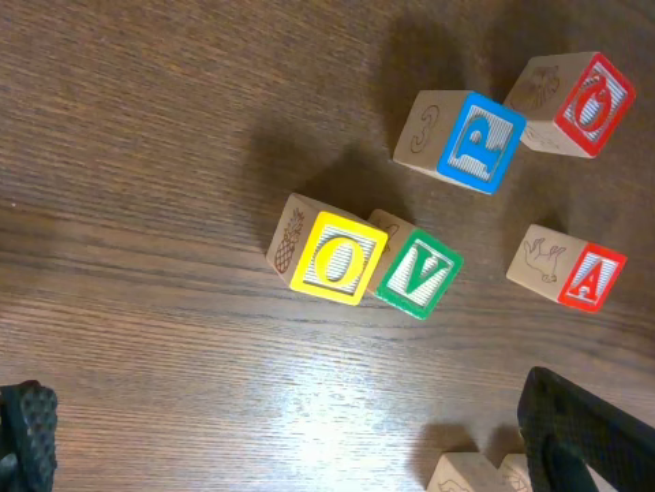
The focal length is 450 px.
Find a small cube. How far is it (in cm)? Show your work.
Position in the image: (568, 268)
Endpoints: (554, 299), (576, 239)
Size in pixels = √((576 - 554)² + (299 - 239)²) = 64 px
Physical size ≈ 2.9 cm
Distance = focal length × physical size / size in pixels = 450 × 2.9 / 64 = 20.4 cm
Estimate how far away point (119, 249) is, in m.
0.166
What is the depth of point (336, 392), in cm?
21.8
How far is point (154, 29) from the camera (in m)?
0.146
